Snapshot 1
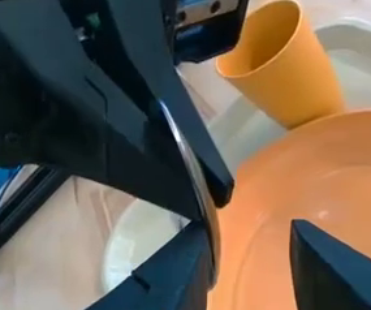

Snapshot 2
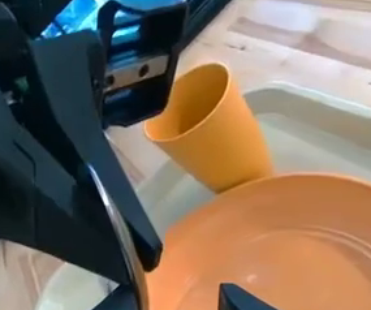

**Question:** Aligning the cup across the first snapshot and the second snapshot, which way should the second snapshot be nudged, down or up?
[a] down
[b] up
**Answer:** b

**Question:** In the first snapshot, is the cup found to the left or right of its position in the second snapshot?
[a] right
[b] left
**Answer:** a

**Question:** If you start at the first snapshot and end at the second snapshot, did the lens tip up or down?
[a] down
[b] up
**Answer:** b

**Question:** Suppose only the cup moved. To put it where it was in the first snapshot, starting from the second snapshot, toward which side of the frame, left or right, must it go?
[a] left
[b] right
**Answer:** b

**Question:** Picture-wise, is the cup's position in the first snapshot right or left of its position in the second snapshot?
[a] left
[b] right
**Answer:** b

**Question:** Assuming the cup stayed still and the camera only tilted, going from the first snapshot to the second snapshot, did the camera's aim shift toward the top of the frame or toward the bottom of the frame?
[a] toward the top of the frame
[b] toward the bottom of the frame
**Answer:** a

